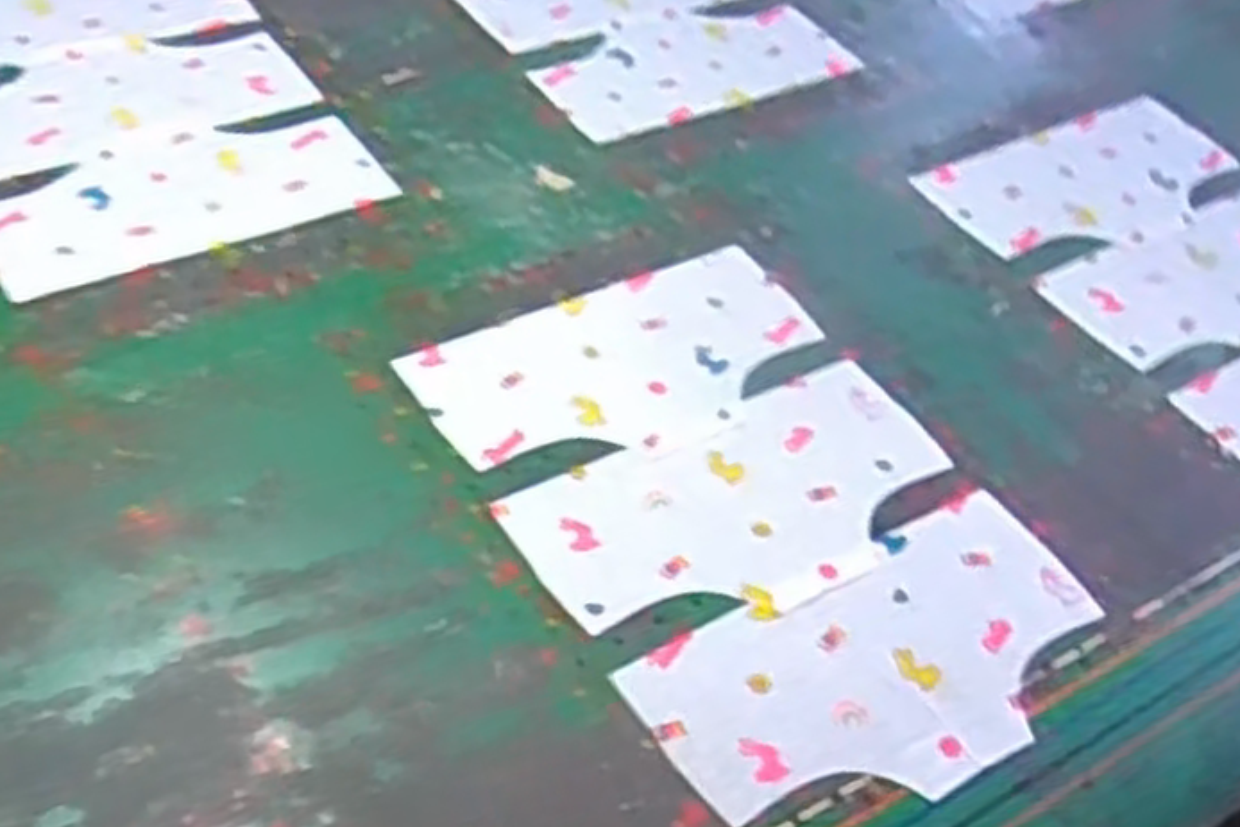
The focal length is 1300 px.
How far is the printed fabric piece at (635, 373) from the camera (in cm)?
92.8
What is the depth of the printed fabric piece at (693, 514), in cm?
85.6
